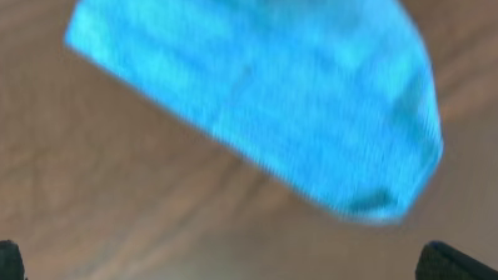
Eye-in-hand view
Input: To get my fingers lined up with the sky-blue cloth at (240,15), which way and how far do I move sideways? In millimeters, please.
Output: 19 mm right
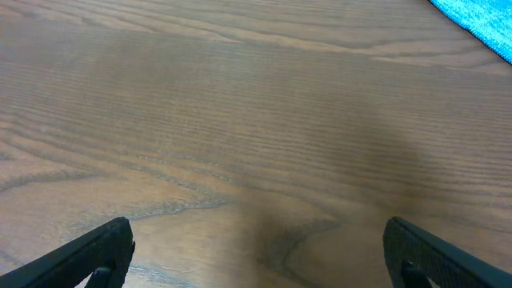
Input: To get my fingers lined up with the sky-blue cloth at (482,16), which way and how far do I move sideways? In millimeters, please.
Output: 264 mm right
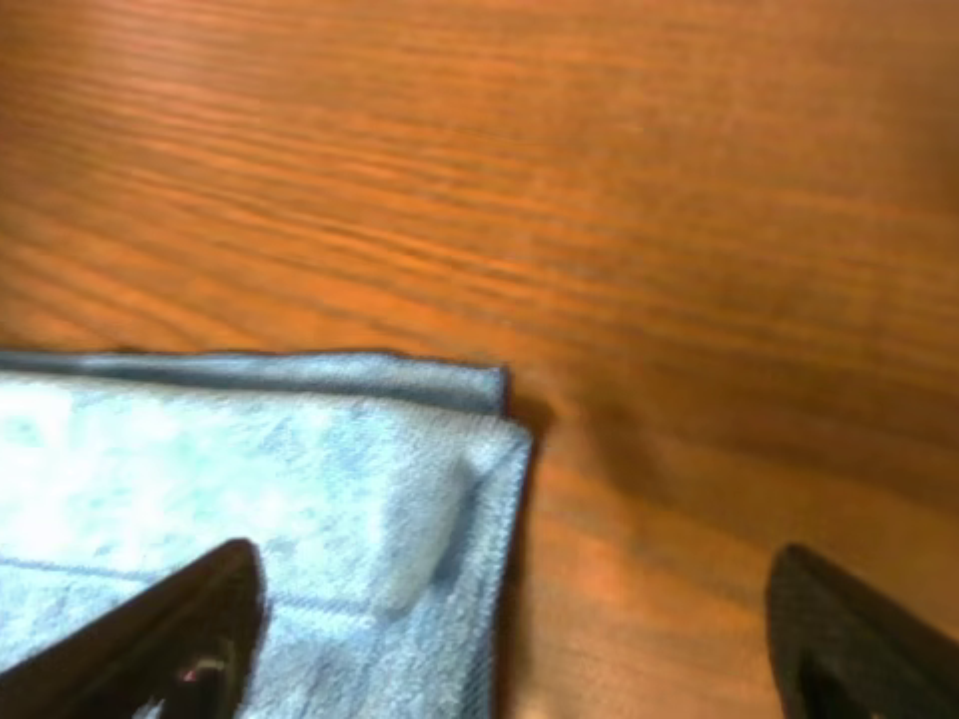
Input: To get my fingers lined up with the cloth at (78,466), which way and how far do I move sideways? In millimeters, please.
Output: 127 mm left
